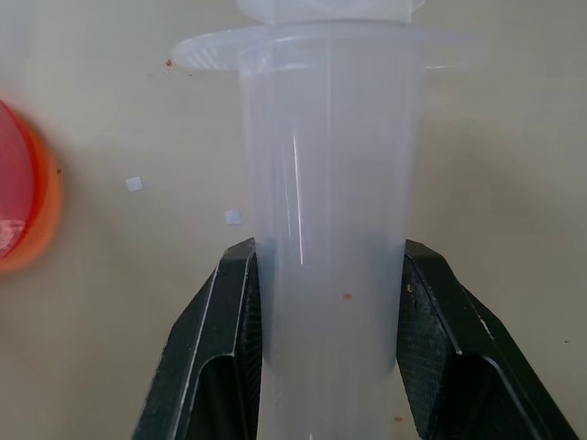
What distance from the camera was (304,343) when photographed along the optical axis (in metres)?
0.078

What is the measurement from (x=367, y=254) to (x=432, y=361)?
0.022 metres

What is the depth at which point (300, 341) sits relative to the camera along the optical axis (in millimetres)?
78

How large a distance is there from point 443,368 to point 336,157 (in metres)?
0.041

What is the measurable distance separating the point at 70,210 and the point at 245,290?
0.095 m

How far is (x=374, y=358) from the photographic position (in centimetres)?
7.8

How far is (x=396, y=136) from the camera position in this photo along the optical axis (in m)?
0.073

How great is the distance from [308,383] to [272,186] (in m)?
0.044

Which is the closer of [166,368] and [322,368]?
[166,368]

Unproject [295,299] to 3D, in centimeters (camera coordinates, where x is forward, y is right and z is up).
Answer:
(7.7, 0.2, -1.7)

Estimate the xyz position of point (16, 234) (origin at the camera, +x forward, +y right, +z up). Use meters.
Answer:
(0.130, -0.098, -0.005)

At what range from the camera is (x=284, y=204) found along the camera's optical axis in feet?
0.241

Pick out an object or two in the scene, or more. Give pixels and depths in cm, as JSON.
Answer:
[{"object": "syringe", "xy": [330, 229], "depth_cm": 7.1}]

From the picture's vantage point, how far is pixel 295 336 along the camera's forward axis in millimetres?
78

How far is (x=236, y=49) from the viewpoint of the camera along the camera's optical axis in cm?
8.2

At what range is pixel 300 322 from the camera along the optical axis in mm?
77
